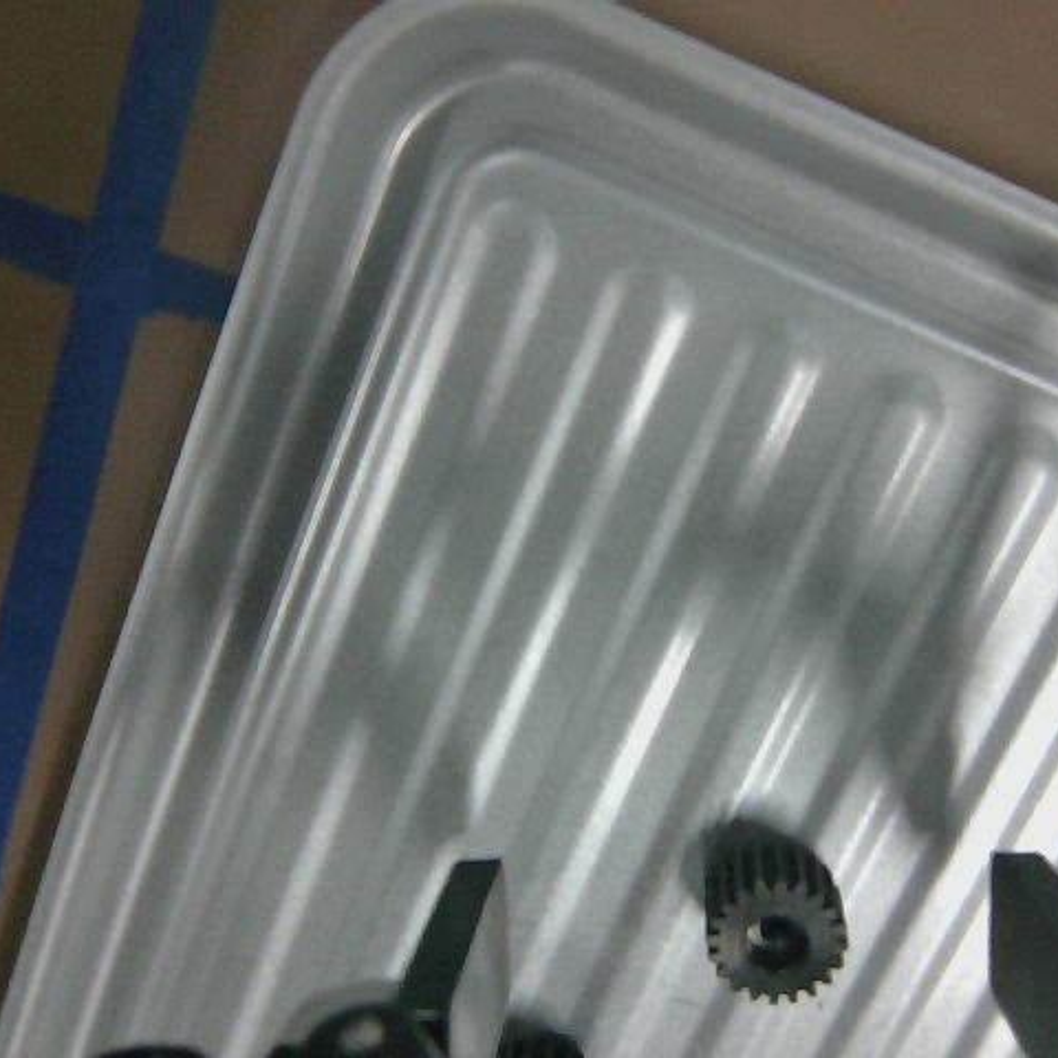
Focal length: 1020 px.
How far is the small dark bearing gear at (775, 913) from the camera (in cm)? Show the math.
Physical size: about 2.4 cm
Edge pixels: (770, 837), (781, 997)
Apparent size = sqrt((781 - 770)^2 + (997 - 837)^2) = 160 px
Distance from the camera = focal length * physical size / apparent size = 1020 * 2.4 / 160 = 15.3 cm
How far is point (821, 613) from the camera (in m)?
0.155
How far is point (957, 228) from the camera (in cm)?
14.2
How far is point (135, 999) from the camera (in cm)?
16.8
